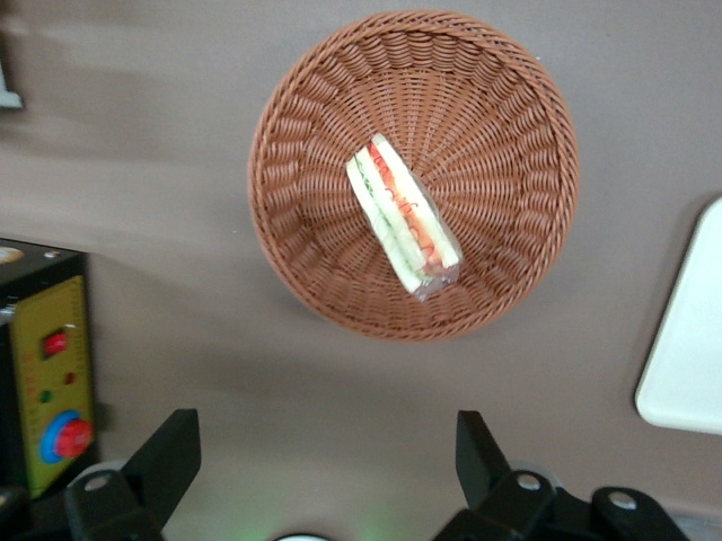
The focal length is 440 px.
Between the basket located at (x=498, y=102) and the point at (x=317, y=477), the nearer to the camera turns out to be the basket located at (x=498, y=102).
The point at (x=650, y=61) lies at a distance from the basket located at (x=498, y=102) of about 13.9 cm.
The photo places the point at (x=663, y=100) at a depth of 40.0 cm.
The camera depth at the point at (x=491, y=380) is 50.7 cm.
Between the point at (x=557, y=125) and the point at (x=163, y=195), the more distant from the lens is the point at (x=163, y=195).
